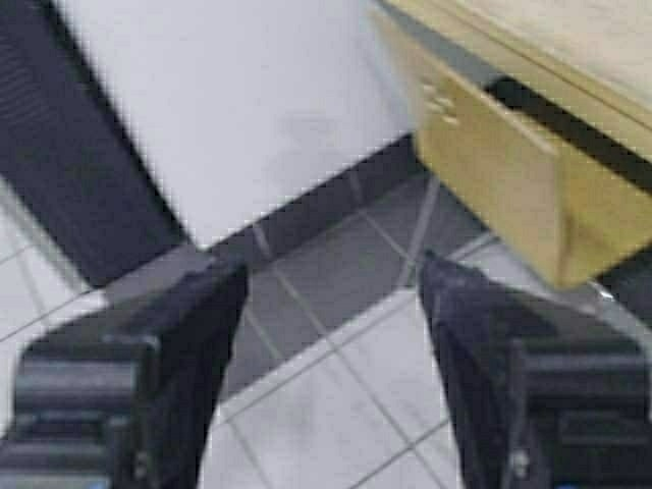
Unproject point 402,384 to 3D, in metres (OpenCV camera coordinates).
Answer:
(0.104, 0.338, 1.416)

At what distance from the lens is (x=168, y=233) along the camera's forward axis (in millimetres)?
1734

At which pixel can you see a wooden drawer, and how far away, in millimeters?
[500,173], 897 millimeters

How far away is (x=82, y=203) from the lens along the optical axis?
1553mm

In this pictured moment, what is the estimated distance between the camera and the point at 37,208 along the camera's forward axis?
1.50m

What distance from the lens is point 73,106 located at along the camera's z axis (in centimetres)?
139.3

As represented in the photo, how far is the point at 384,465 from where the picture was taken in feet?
4.31

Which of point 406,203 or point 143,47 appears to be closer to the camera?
point 143,47

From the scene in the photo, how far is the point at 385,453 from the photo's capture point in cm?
132.6

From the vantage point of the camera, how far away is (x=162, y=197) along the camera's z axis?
5.580 ft

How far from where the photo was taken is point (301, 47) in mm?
1324

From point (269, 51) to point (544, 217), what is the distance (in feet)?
2.27

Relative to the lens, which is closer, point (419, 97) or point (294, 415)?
point (419, 97)

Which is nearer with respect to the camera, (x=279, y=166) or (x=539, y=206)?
(x=539, y=206)

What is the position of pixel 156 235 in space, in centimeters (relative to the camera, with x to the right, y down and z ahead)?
(-52.1, 2.0, 172.2)

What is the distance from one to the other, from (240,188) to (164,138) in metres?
0.24

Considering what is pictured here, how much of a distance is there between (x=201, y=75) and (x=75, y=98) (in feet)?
1.06

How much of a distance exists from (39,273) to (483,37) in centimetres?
132.8
